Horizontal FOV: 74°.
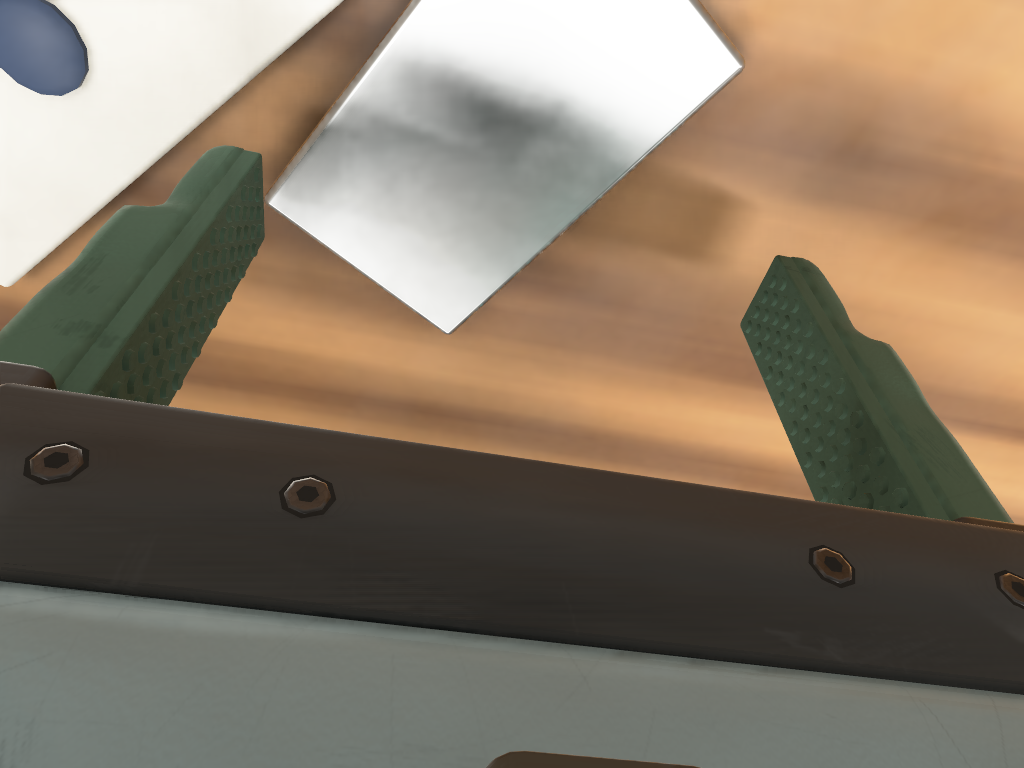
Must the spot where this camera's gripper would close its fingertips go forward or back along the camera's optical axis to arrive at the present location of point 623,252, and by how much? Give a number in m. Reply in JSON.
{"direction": "forward", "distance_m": 0.032}

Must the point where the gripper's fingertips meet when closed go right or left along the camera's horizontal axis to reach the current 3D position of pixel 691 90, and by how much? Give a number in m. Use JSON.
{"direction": "right", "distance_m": 0.037}

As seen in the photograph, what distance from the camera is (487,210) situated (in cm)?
16.6

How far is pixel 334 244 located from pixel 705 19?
99mm

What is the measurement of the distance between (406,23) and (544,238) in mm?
57

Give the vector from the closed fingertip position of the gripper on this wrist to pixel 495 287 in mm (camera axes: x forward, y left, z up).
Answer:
(30, 7, -5)

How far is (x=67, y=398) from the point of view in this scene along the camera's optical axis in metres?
0.062

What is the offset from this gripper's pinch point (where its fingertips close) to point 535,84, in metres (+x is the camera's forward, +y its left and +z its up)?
(-0.003, -0.003, 0.034)

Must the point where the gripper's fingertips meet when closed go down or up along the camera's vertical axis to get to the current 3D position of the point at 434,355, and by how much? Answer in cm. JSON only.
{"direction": "down", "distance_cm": 2.2}

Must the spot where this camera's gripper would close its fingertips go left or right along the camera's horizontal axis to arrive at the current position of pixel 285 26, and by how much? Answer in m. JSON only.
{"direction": "left", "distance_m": 0.049}

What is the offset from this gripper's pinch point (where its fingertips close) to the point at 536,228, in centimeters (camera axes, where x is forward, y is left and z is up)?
(1.9, -0.4, 0.8)

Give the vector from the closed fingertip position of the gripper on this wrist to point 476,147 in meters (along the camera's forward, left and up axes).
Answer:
(0.006, 0.010, 0.024)

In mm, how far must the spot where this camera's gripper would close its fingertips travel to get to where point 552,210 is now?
21

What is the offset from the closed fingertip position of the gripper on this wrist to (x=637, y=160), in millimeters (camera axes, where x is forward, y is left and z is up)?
(8, -27, 21)

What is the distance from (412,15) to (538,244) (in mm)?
59

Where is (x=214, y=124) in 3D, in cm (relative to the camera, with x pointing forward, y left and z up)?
(16.0, 7.0, 6.1)

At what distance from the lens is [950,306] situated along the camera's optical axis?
192 millimetres

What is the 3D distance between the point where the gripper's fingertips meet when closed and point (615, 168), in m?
0.031

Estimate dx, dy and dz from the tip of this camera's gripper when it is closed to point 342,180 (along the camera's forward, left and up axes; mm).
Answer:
(11, 42, 18)

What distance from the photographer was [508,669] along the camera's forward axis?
0.167ft
